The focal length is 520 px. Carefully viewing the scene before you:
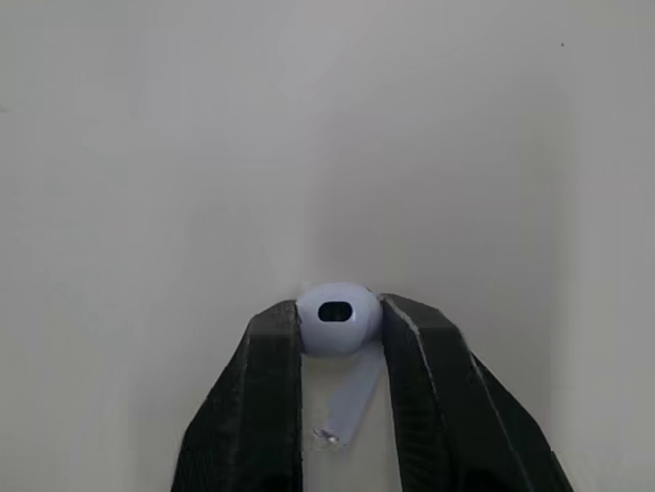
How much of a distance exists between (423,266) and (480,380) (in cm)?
3.7

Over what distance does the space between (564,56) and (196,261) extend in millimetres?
84

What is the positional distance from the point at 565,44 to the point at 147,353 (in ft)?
0.340

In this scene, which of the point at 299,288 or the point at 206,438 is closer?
the point at 206,438

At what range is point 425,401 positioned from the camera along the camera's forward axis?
70mm

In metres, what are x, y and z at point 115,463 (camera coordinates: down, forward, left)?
(0.043, 0.098, 0.042)

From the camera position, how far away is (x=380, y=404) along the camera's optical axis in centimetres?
9.7

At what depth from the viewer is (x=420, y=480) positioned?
0.233 ft

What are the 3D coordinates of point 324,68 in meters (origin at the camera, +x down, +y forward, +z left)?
(-0.035, 0.103, 0.001)

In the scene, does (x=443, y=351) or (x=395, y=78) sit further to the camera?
(x=395, y=78)

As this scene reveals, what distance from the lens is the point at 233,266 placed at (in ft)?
0.337

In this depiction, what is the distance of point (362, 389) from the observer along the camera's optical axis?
0.096 meters

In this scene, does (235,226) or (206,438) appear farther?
(235,226)

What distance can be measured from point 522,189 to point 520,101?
1.8 cm

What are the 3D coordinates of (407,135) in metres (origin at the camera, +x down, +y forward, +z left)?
(-0.022, 0.104, -0.016)

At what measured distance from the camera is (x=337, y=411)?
9.6 cm

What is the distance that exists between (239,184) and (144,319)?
33mm

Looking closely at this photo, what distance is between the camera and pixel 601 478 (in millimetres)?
100

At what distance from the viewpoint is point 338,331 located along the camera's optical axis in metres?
0.090

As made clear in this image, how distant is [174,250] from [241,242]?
0.044 feet

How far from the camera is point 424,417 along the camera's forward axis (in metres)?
0.070
